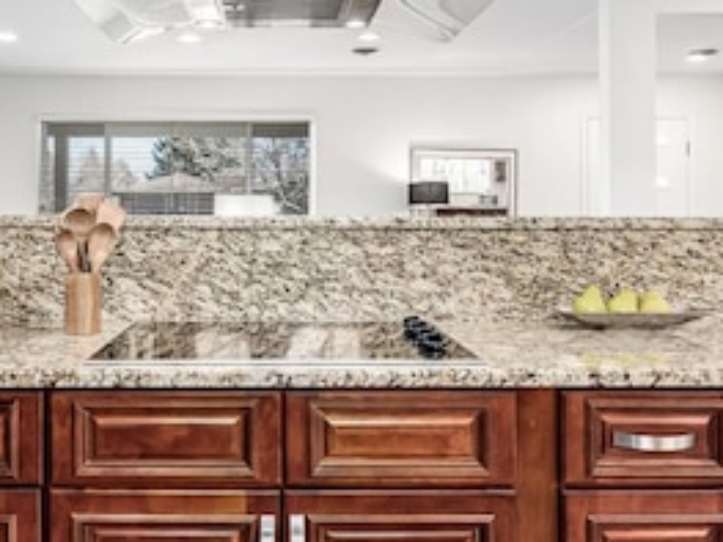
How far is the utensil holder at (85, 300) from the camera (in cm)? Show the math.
Edges: (83, 271), (83, 336)
Real size ≈ 14.7 cm
Size in the image = 336 - 271 = 65 px
Focal length ≈ 1020 px
Distance from the camera = focal length · real size / size in the image = 1020 · 14.7 / 65 = 230.7 cm
